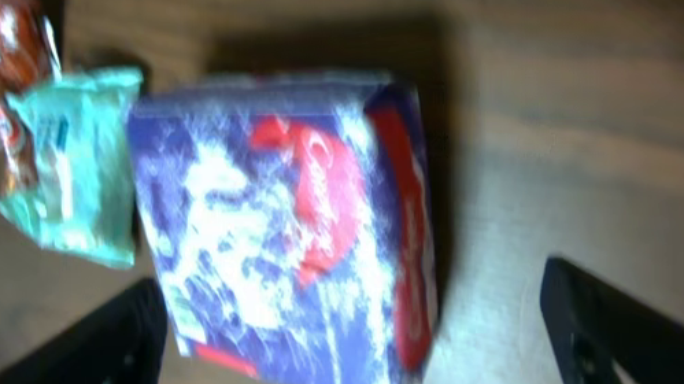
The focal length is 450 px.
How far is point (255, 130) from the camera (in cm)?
15.2
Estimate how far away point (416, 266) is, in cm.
16.0
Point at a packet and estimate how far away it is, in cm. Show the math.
Pixel: (71, 211)
Opposite edges: (64, 252), (72, 74)
Apparent size = √((72 − 64)² + (252 − 74)²) = 178 px
True size ≈ 10.3 cm
Distance from the camera = focal length × true size / apparent size = 450 × 10.3 / 178 = 26.0 cm
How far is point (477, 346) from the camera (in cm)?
20.0
